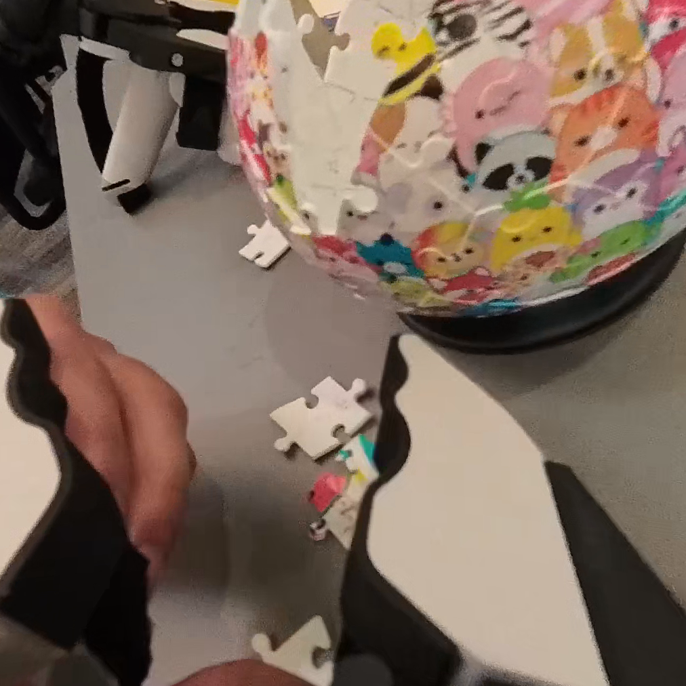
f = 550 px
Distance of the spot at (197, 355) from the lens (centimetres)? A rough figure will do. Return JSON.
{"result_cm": 25}
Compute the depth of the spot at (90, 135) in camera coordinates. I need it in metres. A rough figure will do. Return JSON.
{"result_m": 0.36}
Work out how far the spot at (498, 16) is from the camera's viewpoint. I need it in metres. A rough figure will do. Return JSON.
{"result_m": 0.10}
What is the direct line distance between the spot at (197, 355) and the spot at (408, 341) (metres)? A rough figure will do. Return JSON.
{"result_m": 0.15}
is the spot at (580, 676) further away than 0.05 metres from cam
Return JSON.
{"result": true}
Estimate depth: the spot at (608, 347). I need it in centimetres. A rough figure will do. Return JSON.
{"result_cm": 18}
